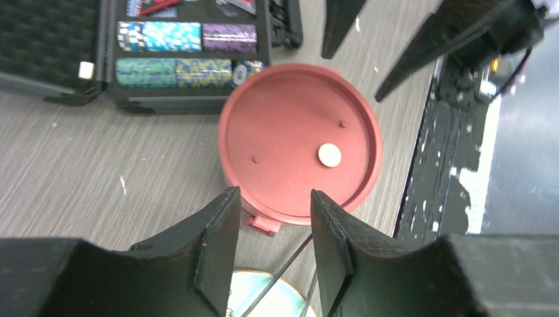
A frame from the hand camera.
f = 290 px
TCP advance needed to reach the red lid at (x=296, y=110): 0.12 m
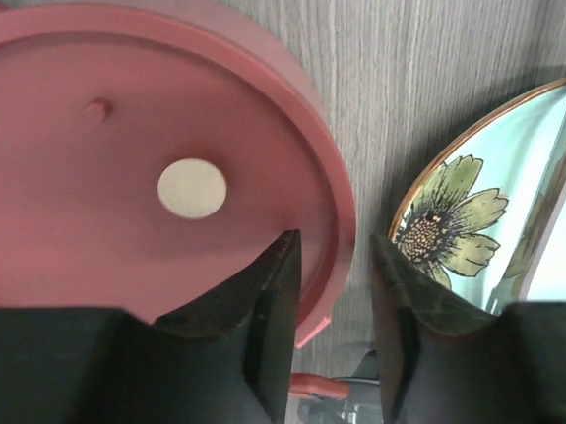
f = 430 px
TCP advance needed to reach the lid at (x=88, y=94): 0.03 m
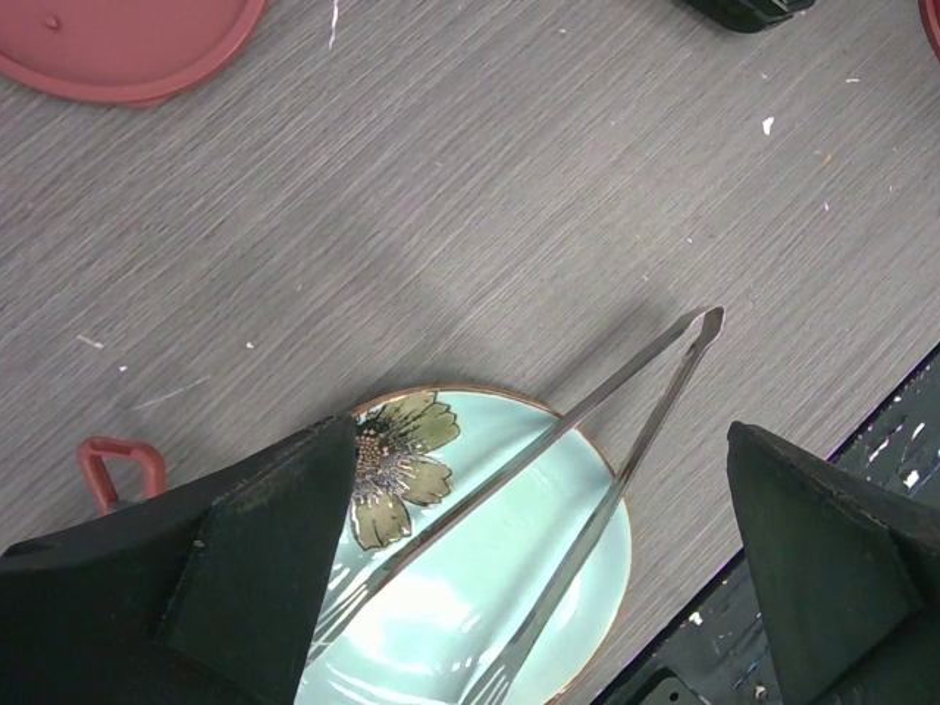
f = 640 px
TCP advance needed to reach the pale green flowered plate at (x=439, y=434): 0.10 m
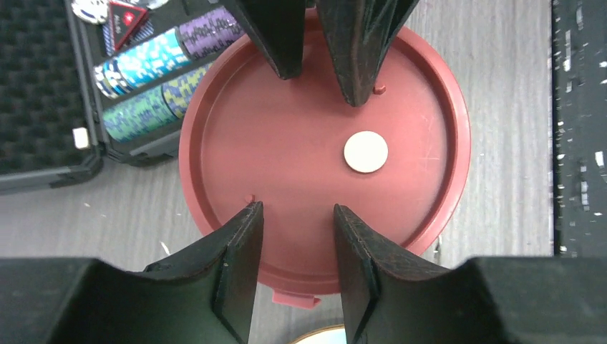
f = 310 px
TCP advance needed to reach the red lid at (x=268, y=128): 0.04 m
